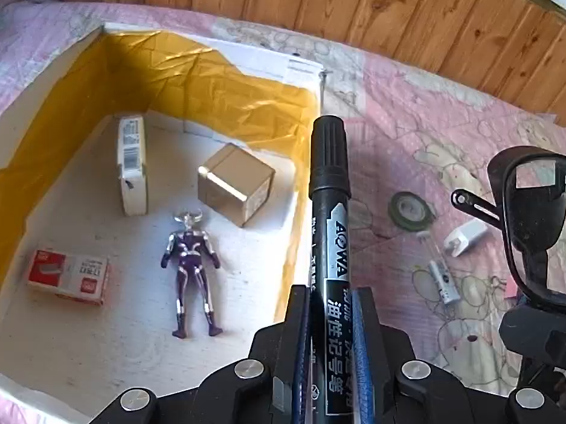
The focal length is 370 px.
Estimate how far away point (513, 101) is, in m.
0.678
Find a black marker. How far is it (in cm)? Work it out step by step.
Location: (331, 306)
Edge pixels: (311, 298), (350, 297)
Span in pixels = sqrt((350 - 311)^2 + (298 - 297)^2) = 39 px
Actual span ≈ 1.3 cm
Depth = focal length * actual span / span in pixels = 370 * 1.3 / 39 = 12.3 cm
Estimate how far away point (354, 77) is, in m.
0.539
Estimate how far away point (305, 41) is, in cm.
55.9
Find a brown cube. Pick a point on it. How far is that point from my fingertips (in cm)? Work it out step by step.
Where the fingertips would meet: pixel (327, 298), depth ≈ 13.1 cm
Brown cube: pixel (234, 178), depth ≈ 30.2 cm
Forward = object depth - fingertip depth = 30.2 - 13.1 = 17.1 cm
Right of the fingertips ≈ -7.7 cm
Down from the fingertips ≈ -5.3 cm
Straight-line distance = sqrt(forward^2 + right^2 + down^2) = sqrt(17.1^2 + (-7.7)^2 + (-5.3)^2) = 19.5 cm
